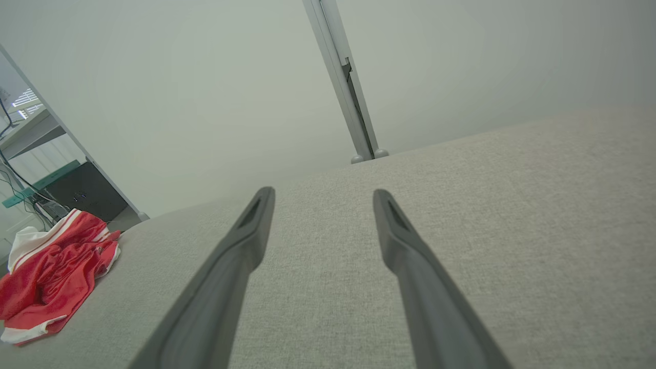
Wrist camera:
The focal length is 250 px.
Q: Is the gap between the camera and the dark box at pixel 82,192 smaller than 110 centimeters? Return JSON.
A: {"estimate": false}
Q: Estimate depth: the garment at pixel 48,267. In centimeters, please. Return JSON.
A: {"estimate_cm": 39.4}
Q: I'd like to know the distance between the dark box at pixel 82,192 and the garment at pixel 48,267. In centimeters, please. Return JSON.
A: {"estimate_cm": 181.6}
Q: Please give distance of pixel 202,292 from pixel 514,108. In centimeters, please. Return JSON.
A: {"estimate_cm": 73.2}
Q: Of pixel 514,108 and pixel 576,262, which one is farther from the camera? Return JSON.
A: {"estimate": "pixel 514,108"}
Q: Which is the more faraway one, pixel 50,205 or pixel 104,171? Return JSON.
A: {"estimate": "pixel 50,205"}
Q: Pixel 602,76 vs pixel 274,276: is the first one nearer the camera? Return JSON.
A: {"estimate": false}
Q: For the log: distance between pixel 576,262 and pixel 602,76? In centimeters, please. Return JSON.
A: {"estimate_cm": 60.8}
